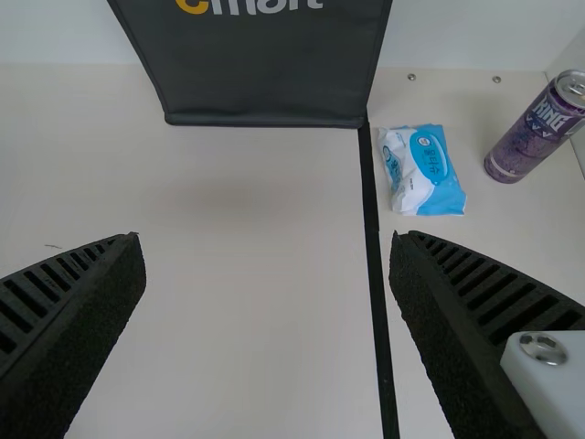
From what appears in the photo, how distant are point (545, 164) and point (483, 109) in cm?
12.3

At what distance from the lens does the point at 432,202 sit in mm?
448

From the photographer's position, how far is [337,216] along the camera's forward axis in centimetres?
47.8

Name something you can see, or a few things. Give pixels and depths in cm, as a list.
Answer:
- table (247,347): 40.6 cm
- wipes pack (424,173): 44.3 cm

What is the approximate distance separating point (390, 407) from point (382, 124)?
384 millimetres

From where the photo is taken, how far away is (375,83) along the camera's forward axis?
585 mm

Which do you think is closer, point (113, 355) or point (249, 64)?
point (113, 355)

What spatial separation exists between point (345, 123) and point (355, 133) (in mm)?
21

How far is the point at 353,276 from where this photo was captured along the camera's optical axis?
1.453ft

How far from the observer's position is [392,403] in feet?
1.257

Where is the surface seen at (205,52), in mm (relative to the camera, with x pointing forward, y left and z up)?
(431, 106, 201)

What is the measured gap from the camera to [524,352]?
2.40 inches

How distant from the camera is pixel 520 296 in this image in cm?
8.0

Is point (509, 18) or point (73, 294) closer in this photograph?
point (73, 294)

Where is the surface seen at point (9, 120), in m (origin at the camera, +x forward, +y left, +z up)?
(0.541, 0.432, 0.150)

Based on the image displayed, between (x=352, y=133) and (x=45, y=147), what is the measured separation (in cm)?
45.3

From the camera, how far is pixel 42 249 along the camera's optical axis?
455 millimetres

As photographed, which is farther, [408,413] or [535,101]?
[535,101]
